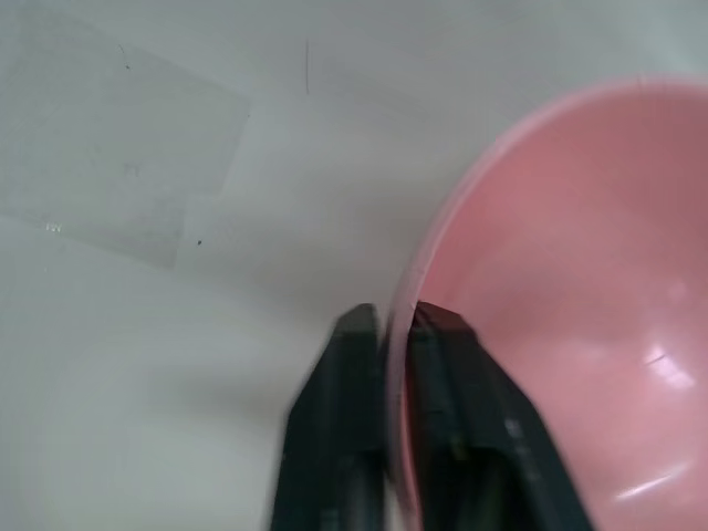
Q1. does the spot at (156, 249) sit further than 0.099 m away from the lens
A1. yes

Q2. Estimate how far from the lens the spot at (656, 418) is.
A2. roughly 0.132 m

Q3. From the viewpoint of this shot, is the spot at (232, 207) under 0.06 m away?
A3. no

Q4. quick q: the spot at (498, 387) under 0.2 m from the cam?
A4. yes

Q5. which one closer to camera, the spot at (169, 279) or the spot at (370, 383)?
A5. the spot at (370, 383)

